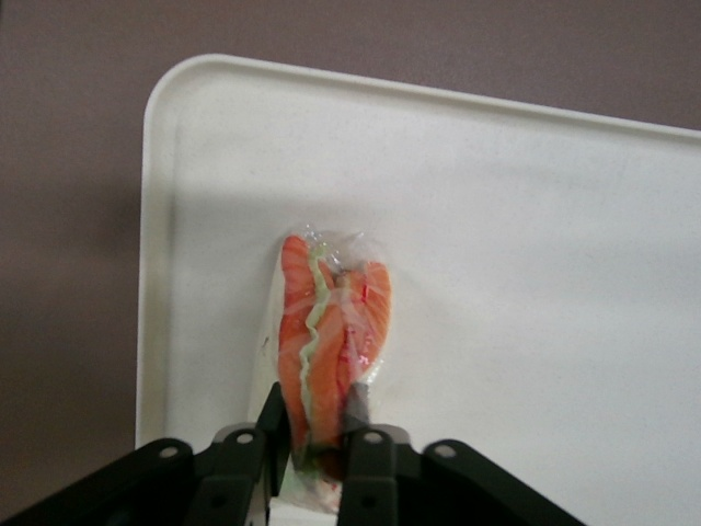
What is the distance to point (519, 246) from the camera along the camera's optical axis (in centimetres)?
22.2

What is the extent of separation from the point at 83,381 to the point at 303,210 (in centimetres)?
15.3

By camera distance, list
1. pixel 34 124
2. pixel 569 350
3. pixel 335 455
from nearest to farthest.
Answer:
pixel 335 455
pixel 34 124
pixel 569 350

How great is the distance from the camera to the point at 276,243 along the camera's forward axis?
216mm

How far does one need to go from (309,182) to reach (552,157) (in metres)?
0.12

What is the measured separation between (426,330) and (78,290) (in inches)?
7.25

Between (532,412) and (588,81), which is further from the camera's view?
(532,412)

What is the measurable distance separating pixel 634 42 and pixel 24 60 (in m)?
0.29

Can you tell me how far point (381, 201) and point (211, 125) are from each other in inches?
3.51

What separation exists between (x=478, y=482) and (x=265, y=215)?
0.16 metres

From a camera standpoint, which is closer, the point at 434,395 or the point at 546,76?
the point at 546,76

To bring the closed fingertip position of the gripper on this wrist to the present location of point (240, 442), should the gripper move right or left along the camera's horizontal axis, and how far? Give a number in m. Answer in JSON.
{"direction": "left", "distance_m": 0.019}

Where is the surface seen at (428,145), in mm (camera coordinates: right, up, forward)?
(37, 61, 209)

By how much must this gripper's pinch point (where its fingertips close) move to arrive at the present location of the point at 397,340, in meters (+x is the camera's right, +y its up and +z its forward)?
(0.036, 0.014, 0.067)

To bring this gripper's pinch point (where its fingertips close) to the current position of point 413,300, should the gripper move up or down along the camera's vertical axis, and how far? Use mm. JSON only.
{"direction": "up", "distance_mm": 35}

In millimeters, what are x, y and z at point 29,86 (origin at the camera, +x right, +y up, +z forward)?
(-151, 85, 197)

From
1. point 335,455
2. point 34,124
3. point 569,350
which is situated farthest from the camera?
point 569,350

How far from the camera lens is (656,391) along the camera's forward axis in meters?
0.24

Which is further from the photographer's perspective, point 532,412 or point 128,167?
point 532,412

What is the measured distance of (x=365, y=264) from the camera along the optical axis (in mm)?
216

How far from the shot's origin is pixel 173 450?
0.11 metres

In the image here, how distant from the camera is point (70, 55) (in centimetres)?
19.5

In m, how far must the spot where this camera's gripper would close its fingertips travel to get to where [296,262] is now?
0.06

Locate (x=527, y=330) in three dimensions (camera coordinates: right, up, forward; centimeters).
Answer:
(9.5, -3.4, 23.3)

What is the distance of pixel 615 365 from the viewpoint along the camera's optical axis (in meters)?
0.24

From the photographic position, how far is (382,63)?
7.92 inches

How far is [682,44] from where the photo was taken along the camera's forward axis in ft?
0.67
